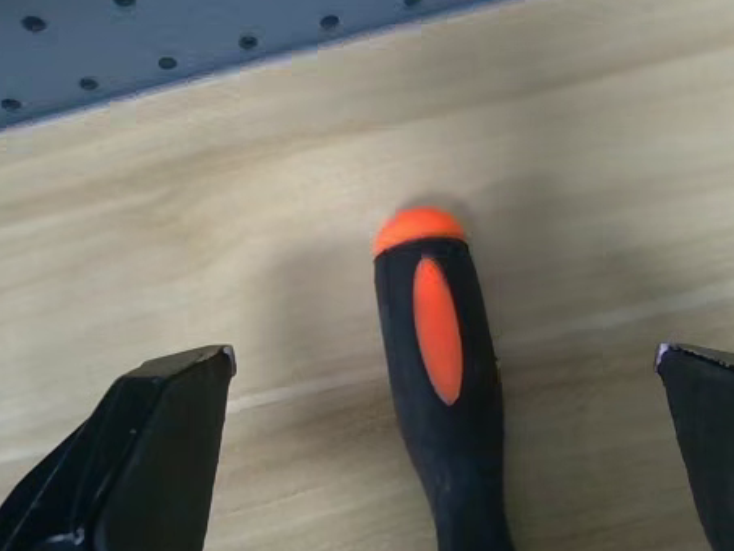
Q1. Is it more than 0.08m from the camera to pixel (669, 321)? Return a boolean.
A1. true

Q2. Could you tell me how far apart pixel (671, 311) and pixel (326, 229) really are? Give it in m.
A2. about 0.089m

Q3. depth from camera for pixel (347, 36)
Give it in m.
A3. about 0.192m

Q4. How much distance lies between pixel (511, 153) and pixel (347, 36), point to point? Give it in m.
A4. about 0.062m

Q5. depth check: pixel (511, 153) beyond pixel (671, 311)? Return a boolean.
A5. true

